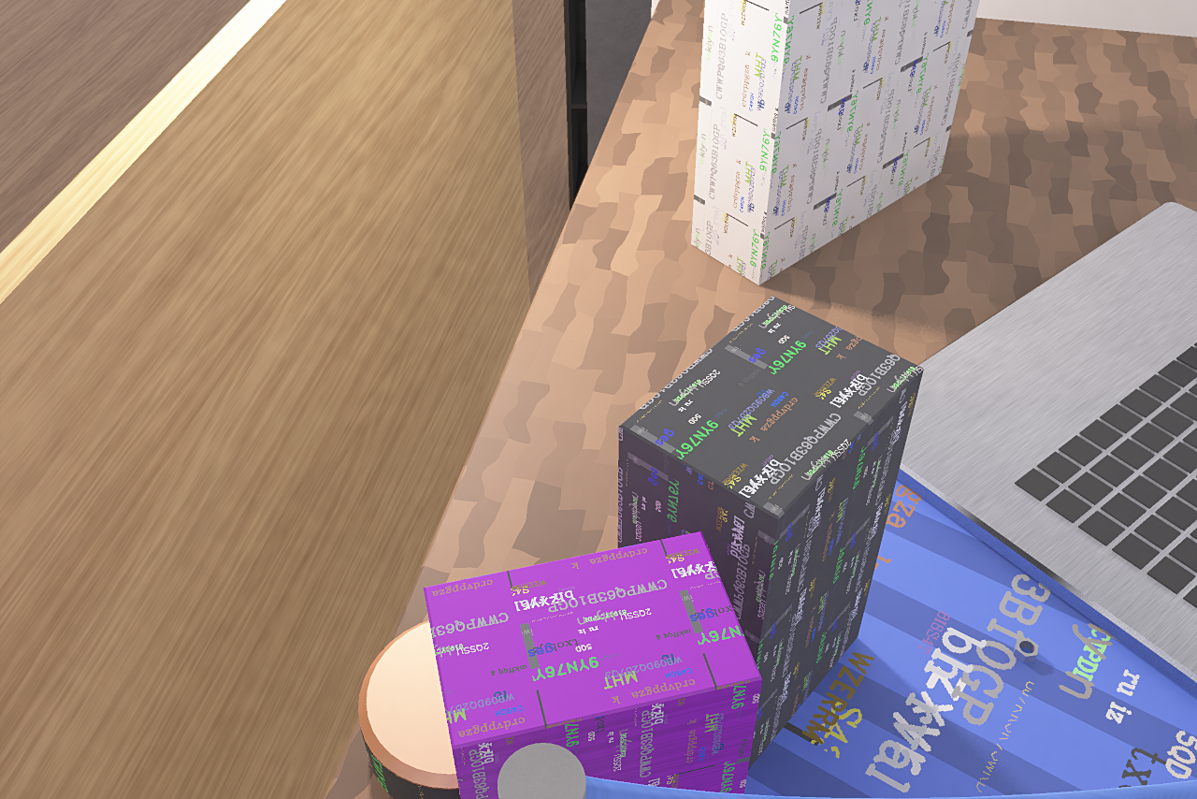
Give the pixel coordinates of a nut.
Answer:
(1029,646)

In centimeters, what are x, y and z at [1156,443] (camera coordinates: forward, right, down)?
(62.5, 29.7, 2.4)

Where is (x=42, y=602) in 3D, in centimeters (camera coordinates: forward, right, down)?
(53.5, -25.3, 9.2)

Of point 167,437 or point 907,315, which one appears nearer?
point 167,437

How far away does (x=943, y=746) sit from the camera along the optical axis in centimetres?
51.1

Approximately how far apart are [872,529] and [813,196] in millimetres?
315

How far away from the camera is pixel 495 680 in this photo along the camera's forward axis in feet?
1.131

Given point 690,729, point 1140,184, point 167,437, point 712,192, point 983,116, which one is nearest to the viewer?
point 690,729

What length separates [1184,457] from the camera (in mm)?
618

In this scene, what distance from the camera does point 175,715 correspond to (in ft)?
2.214

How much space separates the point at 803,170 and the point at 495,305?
56.9 cm

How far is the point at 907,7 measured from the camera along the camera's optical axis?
0.701 meters

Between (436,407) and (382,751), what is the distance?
62.3 centimetres

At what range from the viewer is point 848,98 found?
70.9cm

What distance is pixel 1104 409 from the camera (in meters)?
0.646

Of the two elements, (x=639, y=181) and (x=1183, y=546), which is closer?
(x=1183, y=546)

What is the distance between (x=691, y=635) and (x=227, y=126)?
1.388 ft

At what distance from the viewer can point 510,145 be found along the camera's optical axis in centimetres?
119.9
